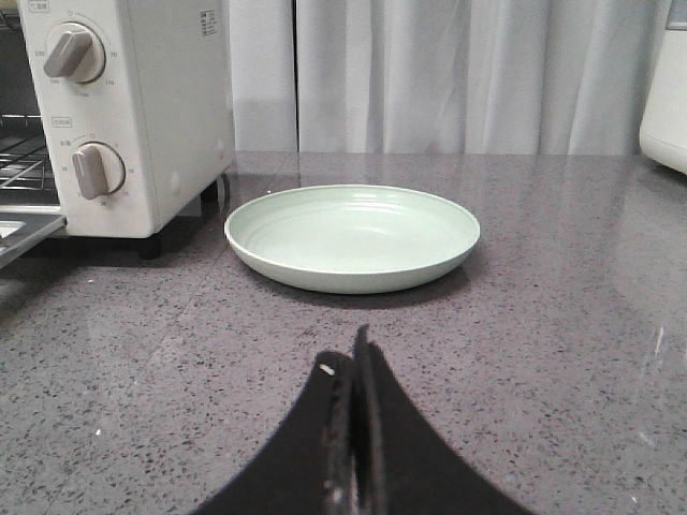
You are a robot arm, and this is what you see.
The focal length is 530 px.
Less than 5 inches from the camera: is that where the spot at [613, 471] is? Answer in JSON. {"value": false}
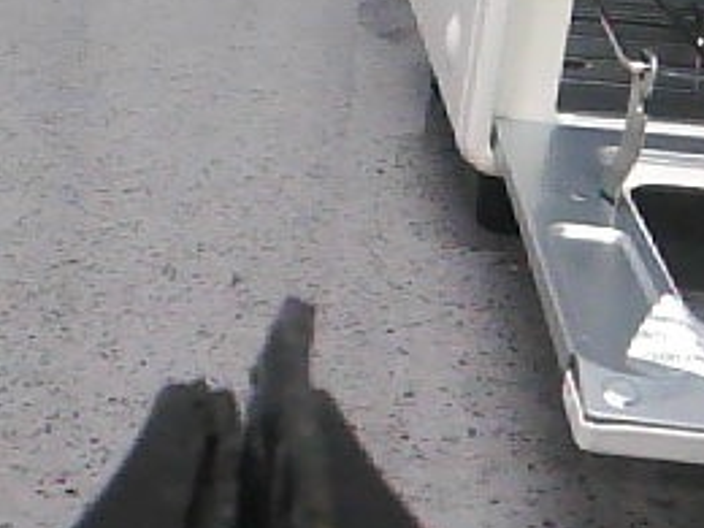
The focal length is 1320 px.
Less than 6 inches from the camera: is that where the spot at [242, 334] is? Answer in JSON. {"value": false}
